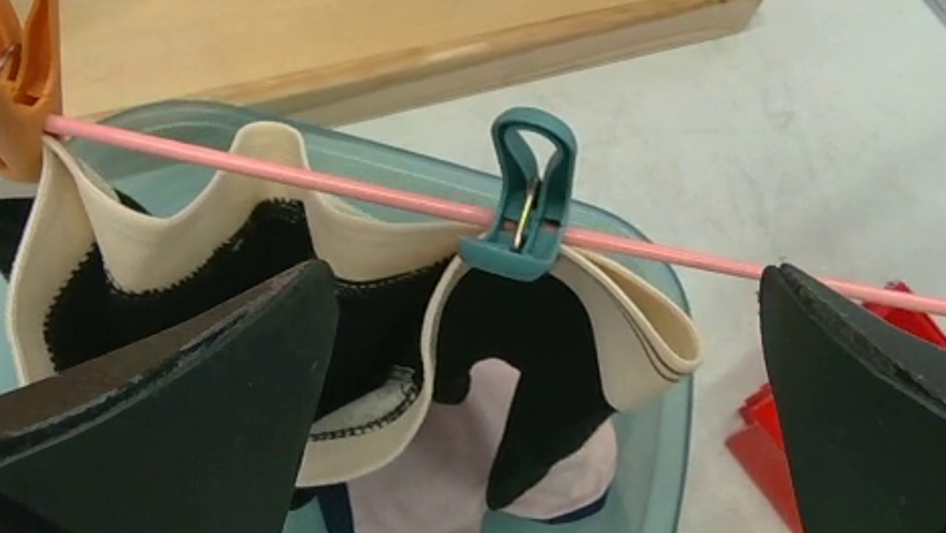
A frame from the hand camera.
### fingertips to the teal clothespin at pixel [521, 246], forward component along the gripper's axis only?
Roughly 0.015m ahead of the tips.

